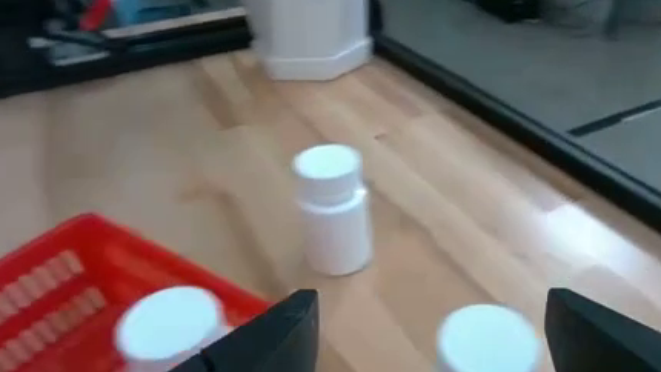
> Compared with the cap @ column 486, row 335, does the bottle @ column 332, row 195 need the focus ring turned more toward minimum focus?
no
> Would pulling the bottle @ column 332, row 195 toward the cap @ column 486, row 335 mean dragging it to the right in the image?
yes
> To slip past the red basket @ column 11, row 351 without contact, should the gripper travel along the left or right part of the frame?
right
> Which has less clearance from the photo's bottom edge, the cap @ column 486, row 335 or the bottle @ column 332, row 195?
the cap
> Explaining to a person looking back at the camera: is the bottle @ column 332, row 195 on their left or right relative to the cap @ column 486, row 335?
right
